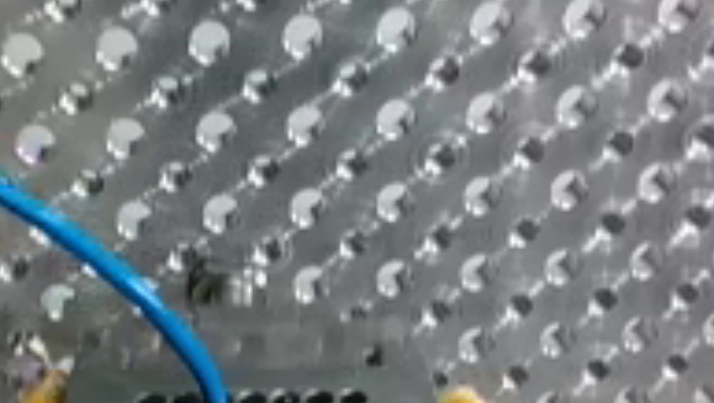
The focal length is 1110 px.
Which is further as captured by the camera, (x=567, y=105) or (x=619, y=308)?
(x=619, y=308)

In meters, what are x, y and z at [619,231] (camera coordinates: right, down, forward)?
(0.061, 0.007, 0.270)

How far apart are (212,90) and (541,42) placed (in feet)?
0.24

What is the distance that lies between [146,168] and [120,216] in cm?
1.4

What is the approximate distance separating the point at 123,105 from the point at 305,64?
0.04m

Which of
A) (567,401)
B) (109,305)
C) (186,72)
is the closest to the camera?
(186,72)

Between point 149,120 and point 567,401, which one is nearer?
point 149,120

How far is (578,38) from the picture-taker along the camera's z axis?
24.9 centimetres

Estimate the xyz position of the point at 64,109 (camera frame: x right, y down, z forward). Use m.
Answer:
(-0.064, -0.020, 0.239)

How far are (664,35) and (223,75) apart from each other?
96 mm

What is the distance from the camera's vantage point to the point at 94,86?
237mm

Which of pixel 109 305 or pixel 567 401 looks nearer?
pixel 109 305

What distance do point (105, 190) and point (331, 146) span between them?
0.170 feet

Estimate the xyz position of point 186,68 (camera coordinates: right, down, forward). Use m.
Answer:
(-0.037, -0.029, 0.239)

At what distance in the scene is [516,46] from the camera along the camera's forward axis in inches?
9.76

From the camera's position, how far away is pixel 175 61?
238 millimetres

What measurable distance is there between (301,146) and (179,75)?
3.2cm

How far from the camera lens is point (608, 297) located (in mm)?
278

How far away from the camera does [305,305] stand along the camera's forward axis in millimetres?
266

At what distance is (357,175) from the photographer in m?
0.26

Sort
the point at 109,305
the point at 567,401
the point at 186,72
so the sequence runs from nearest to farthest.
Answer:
the point at 186,72
the point at 109,305
the point at 567,401

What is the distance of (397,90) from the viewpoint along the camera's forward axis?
0.812 ft

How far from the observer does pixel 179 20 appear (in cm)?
23.4
